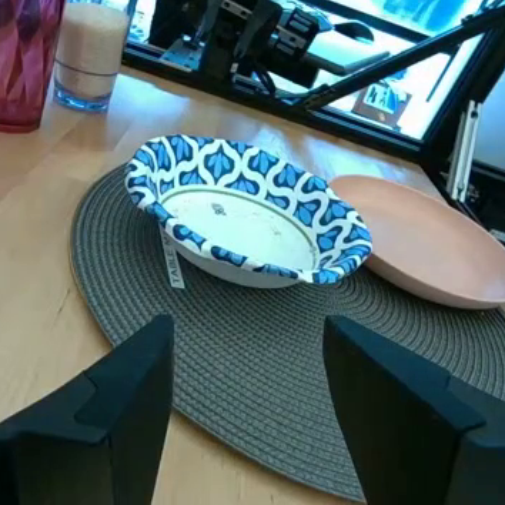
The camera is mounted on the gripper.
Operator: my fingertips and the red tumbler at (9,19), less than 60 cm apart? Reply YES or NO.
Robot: YES
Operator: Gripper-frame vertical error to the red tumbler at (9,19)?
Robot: up: 10.4 cm
